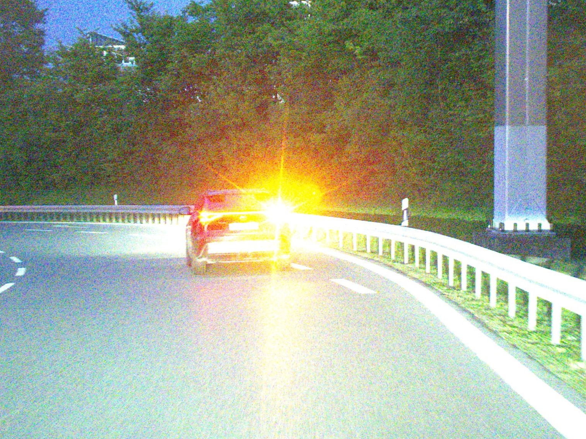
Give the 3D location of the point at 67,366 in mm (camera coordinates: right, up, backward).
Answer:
(-2020, -1309, -11804)

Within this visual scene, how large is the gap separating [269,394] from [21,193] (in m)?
62.2

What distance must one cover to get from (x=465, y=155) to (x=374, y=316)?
1935 centimetres

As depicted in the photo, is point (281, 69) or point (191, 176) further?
point (191, 176)

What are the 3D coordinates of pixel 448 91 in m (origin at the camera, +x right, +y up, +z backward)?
(4.16, 3.39, -35.14)

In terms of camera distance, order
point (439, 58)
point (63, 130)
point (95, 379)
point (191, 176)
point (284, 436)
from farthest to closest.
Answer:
point (63, 130), point (191, 176), point (439, 58), point (95, 379), point (284, 436)

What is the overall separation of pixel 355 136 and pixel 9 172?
3137 cm

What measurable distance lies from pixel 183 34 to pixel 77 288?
3916 centimetres

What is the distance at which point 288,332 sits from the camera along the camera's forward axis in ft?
47.4

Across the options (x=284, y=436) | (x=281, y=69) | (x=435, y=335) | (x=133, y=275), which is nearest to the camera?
(x=284, y=436)

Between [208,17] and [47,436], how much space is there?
2000 inches

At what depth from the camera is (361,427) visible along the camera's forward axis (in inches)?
336

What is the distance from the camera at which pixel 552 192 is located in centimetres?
2433

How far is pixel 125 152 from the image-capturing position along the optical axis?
6341 cm

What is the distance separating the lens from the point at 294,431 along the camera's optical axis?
8502 millimetres

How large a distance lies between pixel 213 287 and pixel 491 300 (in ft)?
17.1

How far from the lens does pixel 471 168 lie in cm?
3509

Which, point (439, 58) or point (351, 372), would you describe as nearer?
point (351, 372)

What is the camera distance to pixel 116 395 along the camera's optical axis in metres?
10.1

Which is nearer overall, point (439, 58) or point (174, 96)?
point (439, 58)

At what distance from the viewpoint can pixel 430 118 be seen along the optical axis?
125 feet

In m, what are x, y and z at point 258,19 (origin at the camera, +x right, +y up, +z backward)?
(-1.43, 8.15, -54.01)

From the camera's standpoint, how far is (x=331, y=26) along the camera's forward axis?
4350cm
